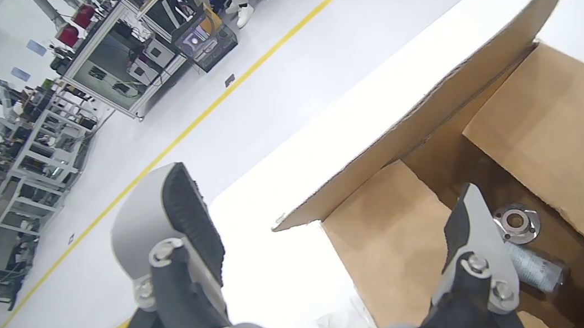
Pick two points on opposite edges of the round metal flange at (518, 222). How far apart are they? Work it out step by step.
Physical size ≈ 5.3 cm
Opposite edges: (510, 204), (527, 243)
Size in the image = √((527 − 510)² + (243 − 204)²) = 43 px
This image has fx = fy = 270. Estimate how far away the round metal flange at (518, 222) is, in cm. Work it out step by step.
Distance = focal length × physical size / size in the image = 270 × 5.3 / 43 = 33.3 cm
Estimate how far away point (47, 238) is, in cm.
334.9
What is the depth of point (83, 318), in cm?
201.4
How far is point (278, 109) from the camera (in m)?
1.79
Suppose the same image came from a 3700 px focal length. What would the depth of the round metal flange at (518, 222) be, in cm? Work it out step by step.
Distance = focal length × physical size / size in the image = 3700 × 5.3 / 43 = 456.0 cm
